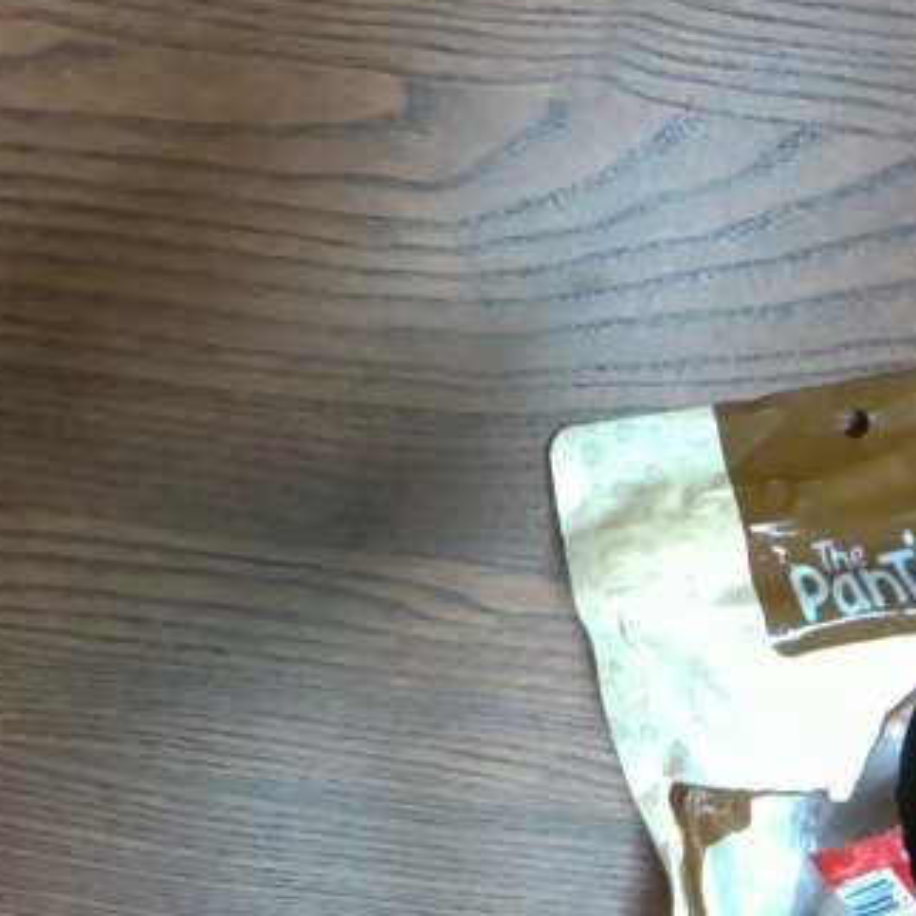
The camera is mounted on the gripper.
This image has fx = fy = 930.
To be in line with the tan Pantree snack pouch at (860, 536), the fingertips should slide 0.13 metres to the right.
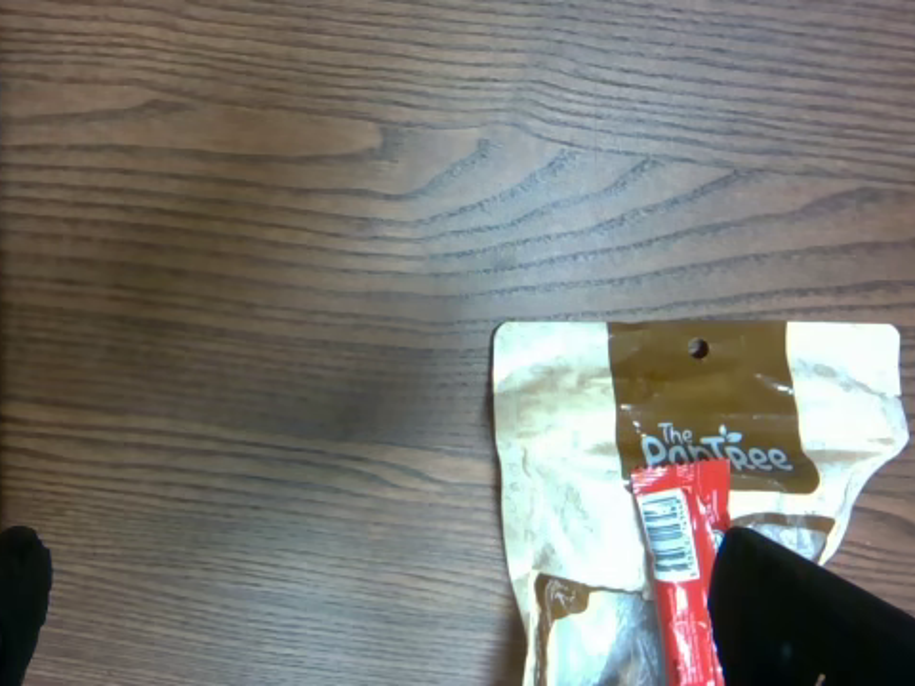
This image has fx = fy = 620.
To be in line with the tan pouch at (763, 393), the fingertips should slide 0.15 metres to the right.
